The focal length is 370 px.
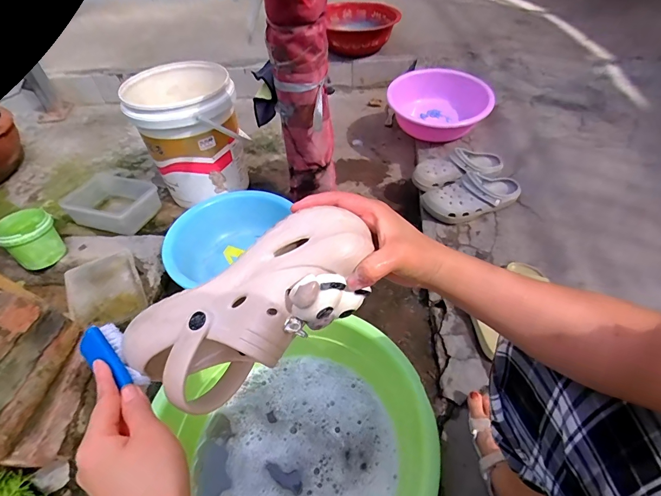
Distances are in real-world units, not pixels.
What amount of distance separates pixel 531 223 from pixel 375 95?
1298mm

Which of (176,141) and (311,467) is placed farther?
(176,141)

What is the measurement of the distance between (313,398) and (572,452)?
1.595ft

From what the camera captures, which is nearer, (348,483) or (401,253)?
(401,253)

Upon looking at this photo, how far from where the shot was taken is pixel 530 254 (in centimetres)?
102.0

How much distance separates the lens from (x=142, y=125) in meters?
1.02

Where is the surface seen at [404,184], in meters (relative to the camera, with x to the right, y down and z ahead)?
(0.268, -0.231, 1.337)

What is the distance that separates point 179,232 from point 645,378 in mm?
1014

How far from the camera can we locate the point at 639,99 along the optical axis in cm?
144.9

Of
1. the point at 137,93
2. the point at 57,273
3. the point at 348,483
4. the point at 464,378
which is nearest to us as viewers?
the point at 348,483

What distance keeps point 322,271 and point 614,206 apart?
115.4cm

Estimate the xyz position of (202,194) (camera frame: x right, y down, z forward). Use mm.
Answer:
(-420, -177, 1210)

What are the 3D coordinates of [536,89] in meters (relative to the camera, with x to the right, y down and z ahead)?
(0.982, -0.757, 1.758)

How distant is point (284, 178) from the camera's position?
4.609 feet

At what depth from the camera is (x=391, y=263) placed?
300 millimetres

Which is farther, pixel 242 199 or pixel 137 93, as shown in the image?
pixel 137 93

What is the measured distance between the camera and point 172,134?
1.03 metres

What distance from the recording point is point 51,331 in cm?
65.1

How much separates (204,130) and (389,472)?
94.1 centimetres

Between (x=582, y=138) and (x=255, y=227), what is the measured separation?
4.047 ft

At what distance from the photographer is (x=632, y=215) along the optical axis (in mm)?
1056

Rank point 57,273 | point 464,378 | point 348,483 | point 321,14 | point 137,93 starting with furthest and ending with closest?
point 137,93, point 57,273, point 464,378, point 321,14, point 348,483

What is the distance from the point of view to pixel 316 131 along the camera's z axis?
870mm
